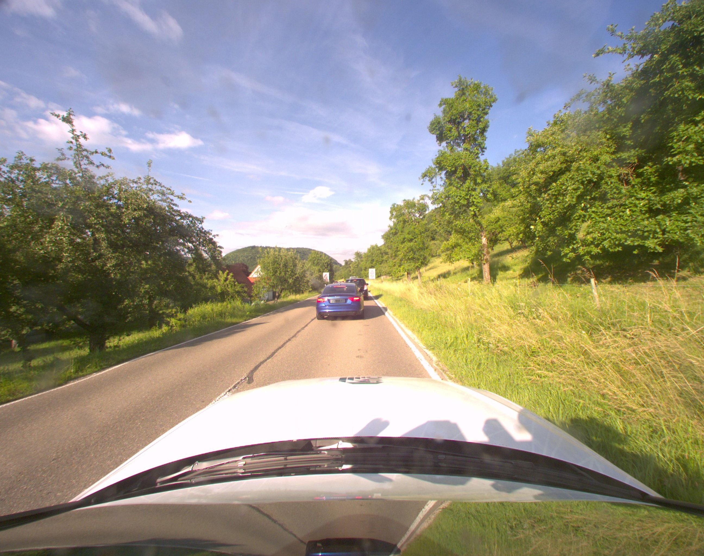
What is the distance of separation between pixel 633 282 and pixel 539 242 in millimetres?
2640

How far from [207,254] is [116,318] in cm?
432

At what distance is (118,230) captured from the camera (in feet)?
29.4

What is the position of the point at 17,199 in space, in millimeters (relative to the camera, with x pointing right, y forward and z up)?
(-9820, 7624, 2207)

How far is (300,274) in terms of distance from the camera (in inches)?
1251

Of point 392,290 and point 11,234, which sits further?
point 392,290

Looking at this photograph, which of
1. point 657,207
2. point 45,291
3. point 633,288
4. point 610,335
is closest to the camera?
point 610,335

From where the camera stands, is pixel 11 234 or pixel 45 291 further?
pixel 45 291

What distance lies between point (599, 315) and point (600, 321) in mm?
136

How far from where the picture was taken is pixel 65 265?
7291mm

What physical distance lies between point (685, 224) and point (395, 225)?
23866 millimetres

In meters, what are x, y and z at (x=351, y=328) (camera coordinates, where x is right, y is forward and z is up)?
(-0.17, 8.17, -1.60)

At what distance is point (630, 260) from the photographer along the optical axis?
9.53 meters

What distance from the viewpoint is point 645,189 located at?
22.6 feet

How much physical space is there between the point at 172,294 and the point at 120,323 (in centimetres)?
1091

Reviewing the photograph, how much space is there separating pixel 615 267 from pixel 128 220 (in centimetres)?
1695

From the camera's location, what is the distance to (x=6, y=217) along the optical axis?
8592 millimetres

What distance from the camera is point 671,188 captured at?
687 cm

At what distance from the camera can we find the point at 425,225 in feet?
83.8

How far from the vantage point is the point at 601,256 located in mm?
11076

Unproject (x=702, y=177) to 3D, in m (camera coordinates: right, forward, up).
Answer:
(8.93, 6.81, 2.54)

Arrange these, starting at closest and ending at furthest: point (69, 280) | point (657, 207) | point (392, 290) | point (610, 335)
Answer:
point (610, 335), point (657, 207), point (69, 280), point (392, 290)
